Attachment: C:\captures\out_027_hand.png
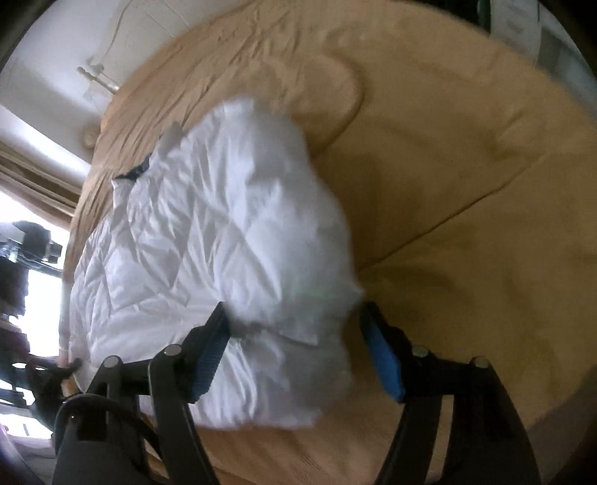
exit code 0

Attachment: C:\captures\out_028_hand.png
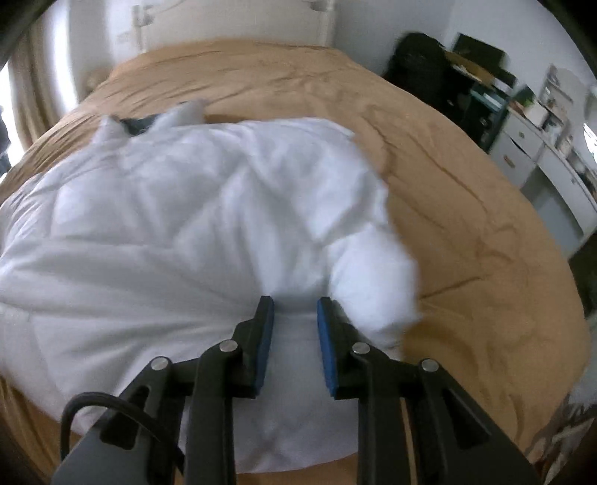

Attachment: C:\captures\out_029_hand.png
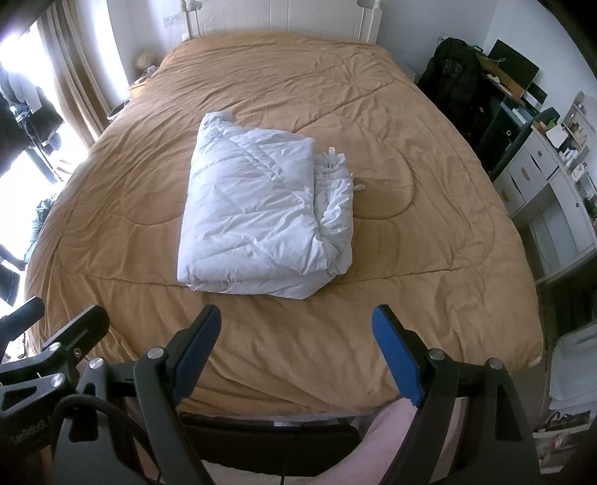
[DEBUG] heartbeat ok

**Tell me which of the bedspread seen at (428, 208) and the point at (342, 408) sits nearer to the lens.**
It's the point at (342, 408).

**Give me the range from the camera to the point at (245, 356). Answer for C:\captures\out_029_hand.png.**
Estimated at 31.8 cm.

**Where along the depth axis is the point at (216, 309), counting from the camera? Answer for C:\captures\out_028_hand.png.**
It's roughly 11.0 cm from the lens.

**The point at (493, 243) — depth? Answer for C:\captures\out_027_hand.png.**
Roughly 13.0 cm.

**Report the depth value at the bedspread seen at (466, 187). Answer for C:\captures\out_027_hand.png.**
15.0 cm or so.

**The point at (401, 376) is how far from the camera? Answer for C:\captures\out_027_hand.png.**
About 6.3 cm.

